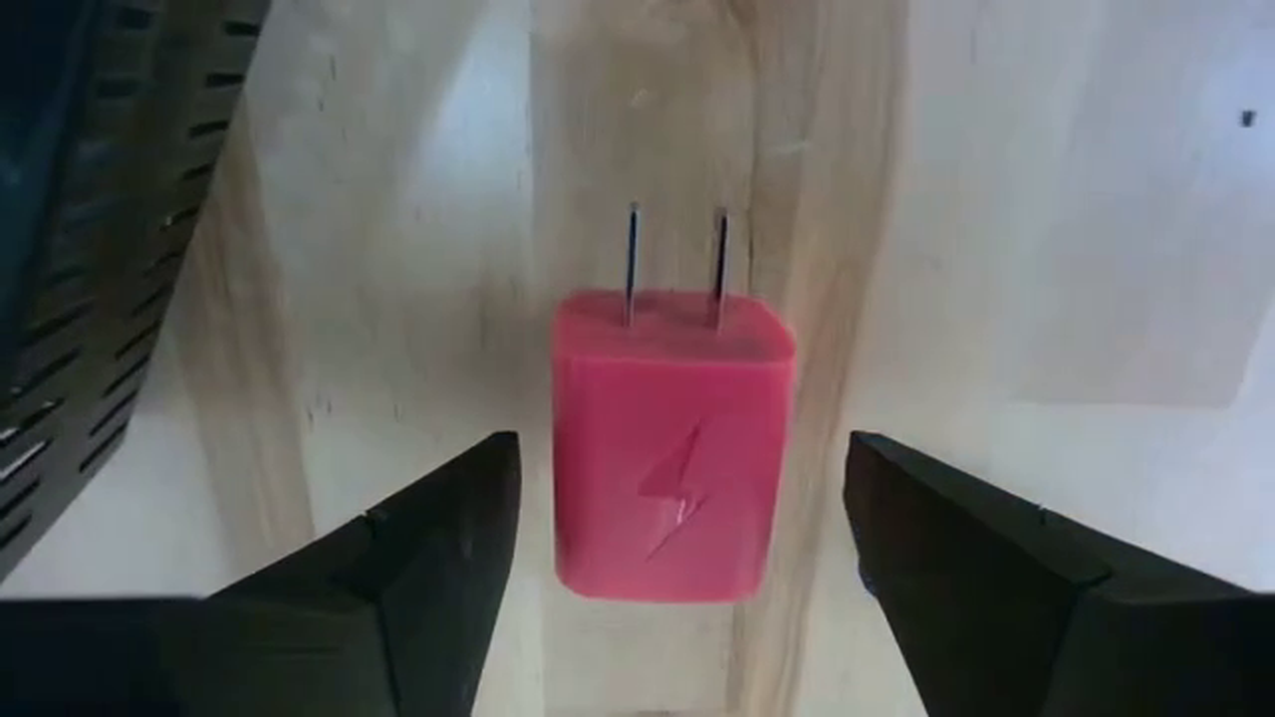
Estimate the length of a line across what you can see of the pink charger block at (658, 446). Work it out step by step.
True size ≈ 3.1 cm
Opposite edges: (554, 446), (783, 446)
Size in pixels = 783 - 554 = 229 px
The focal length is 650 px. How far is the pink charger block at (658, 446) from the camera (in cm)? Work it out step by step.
Distance = focal length * true size / size in pixels = 650 * 3.1 / 229 = 8.8 cm
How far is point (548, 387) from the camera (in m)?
0.120
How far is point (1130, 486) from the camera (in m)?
0.132
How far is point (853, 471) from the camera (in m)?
0.103
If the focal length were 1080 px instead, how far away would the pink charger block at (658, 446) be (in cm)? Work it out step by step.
Distance = focal length * true size / size in pixels = 1080 * 3.1 / 229 = 14.6 cm
